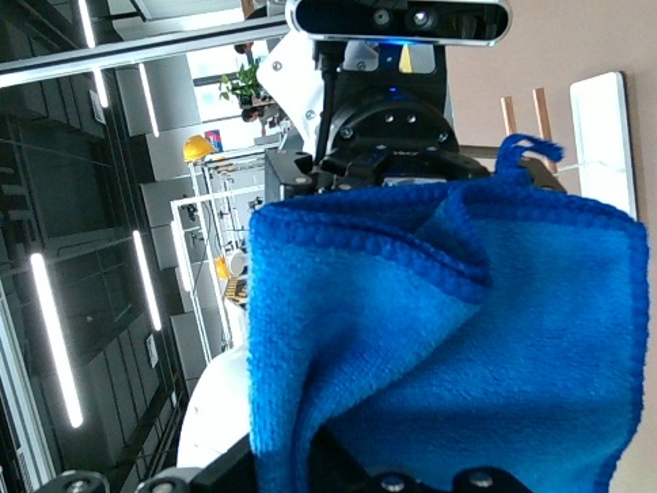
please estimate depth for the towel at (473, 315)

The depth is 0.138 meters.

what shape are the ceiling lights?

They are long, thin straight bars.

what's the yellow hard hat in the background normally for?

It's worn to protect the head from knocks and falling objects.

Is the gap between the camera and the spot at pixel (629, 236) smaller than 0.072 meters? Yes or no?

no

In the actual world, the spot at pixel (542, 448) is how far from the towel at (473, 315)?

0.043 meters

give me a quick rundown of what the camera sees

A blue cloth hangs in front of the camera, covering much of the lower right, with black robot hardware and a silver camera module above it. Behind it is an indoor workspace turned sideways, with a dark ceiling and lit strip lights on the left and white shelving, a plant and a yellow hard hat near the middle. A plain beige surface with a white panel is on the right.

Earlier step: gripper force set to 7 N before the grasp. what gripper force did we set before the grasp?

The gripper force was set to 7 N.

